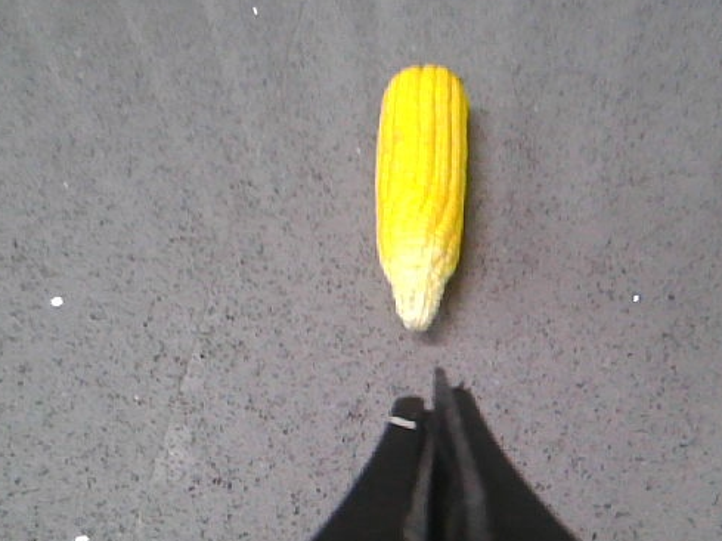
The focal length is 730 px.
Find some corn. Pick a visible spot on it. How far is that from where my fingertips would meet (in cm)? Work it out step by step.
Where the fingertips would meet: at (442, 450), depth ~ 11.7 cm
Corn: at (423, 123), depth ~ 39.8 cm
Forward = object depth - fingertip depth = 39.8 - 11.7 = 28.1 cm
Right of the fingertips ~ -0.3 cm
Down from the fingertips ~ -10.1 cm
Total distance = sqrt(forward**2 + right**2 + down**2) = sqrt(28.1**2 + (-0.3)**2 + (-10.1)**2) = 29.9 cm
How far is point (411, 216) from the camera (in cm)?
35.5
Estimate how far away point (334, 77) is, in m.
0.506
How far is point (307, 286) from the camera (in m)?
0.382
